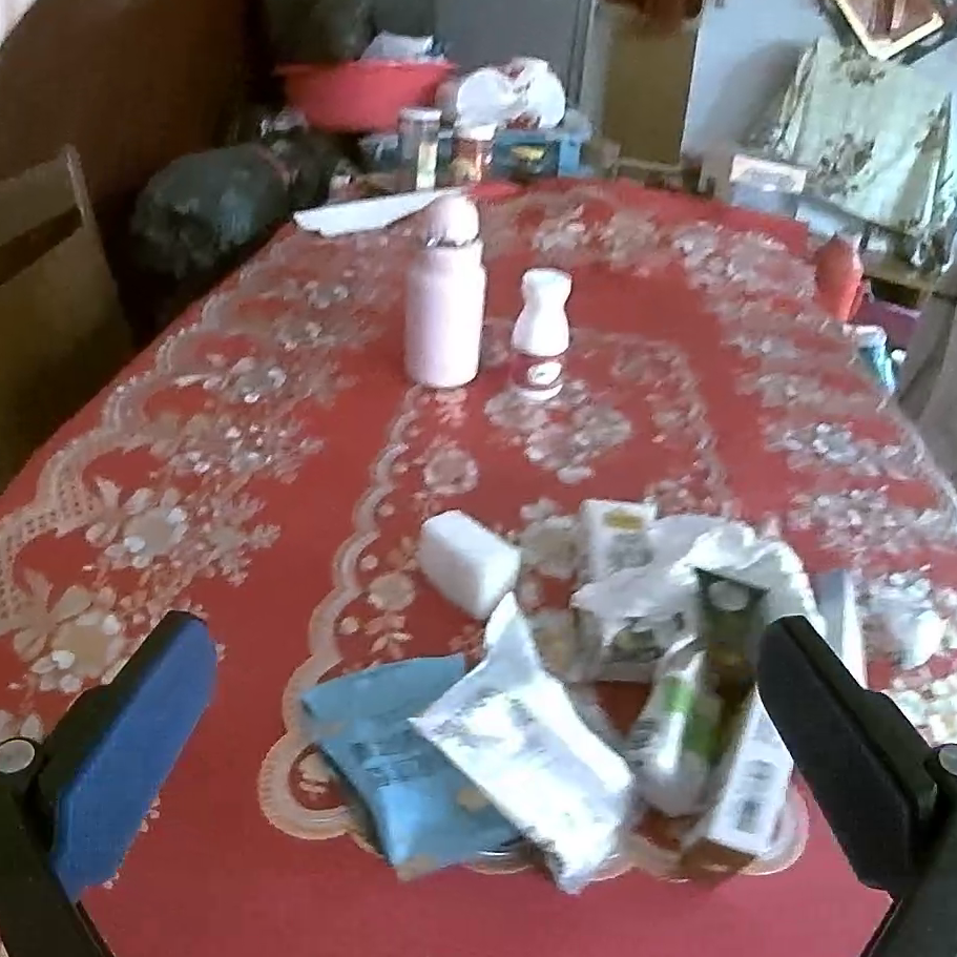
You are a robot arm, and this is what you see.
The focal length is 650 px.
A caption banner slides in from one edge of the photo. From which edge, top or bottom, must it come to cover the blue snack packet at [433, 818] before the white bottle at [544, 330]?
bottom

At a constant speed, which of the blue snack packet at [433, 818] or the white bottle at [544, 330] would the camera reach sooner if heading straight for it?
the blue snack packet

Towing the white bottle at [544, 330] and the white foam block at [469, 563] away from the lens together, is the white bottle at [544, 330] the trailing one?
no

